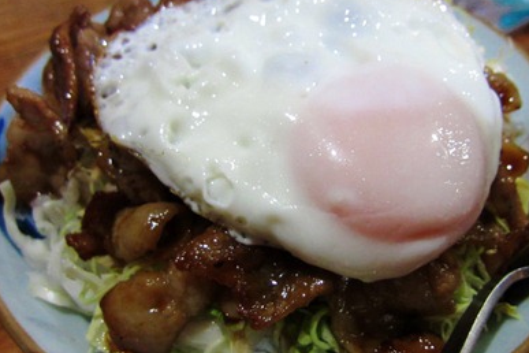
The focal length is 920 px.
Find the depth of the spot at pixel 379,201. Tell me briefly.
In camera coordinates, the spot at pixel 379,201 has a depth of 0.202 m.
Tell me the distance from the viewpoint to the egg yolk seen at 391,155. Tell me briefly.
In camera coordinates, the egg yolk seen at 391,155 has a depth of 0.205 m.
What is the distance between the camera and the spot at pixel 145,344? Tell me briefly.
The depth of the spot at pixel 145,344 is 0.213 m.
